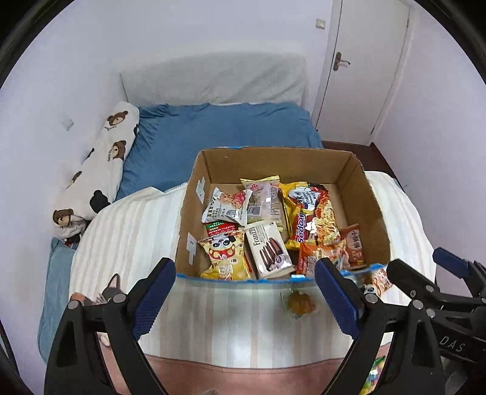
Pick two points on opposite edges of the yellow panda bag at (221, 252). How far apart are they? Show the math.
Real size ≈ 8.0 cm
Endpoints: (219, 234), (225, 280)
Size in pixels = √((225 − 219)² + (280 − 234)²) = 46 px
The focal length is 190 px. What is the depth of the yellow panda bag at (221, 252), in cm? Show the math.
Distance from the camera = focal length × real size ÷ size in pixels = 190 × 8.0 ÷ 46 = 33.0 cm
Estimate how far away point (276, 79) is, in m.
1.11
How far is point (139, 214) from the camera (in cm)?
37.4
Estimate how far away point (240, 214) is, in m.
0.35
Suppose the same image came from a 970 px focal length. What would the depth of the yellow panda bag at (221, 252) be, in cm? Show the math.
Distance from the camera = focal length × real size ÷ size in pixels = 970 × 8.0 ÷ 46 = 168.7 cm
